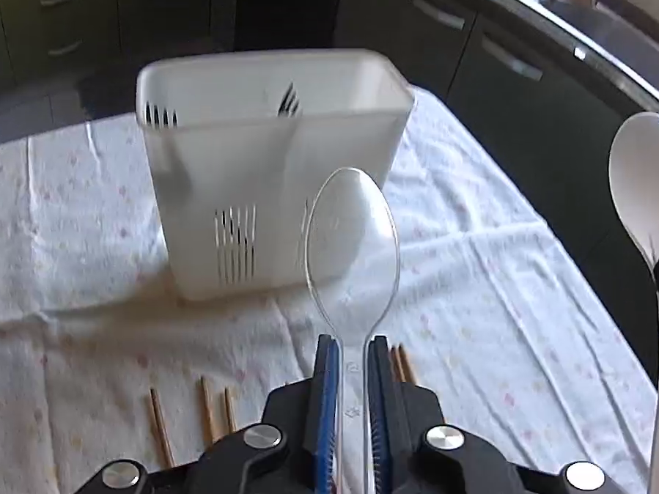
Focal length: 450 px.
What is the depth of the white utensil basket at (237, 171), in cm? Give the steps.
Actual size: about 13.9 cm
Edges: (154, 185), (397, 145)
Size in pixels = sqrt((397 - 154)^2 + (185 - 145)^2) = 246 px
Depth = focal length * actual size / size in pixels = 450 * 13.9 / 246 = 25.4 cm
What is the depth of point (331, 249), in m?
0.14
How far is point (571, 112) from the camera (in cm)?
64.4
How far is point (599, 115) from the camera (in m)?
0.60
